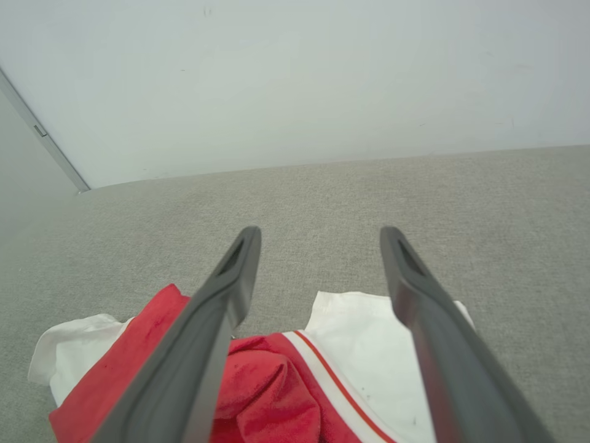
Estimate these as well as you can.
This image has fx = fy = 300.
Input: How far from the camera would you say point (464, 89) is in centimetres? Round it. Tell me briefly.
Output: 52 centimeters, roughly.
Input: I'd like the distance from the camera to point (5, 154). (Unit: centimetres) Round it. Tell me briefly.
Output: About 81 centimeters from the camera.
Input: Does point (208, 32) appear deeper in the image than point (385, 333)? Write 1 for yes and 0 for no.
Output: 1
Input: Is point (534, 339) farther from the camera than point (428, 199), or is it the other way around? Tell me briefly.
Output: Probably point (428, 199).
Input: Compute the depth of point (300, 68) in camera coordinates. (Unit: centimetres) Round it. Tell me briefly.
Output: 58 centimeters or so.
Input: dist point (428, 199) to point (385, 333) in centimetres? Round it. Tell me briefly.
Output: Looks like 18 centimeters.
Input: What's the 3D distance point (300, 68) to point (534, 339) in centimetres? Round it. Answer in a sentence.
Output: The distance is about 57 centimeters.
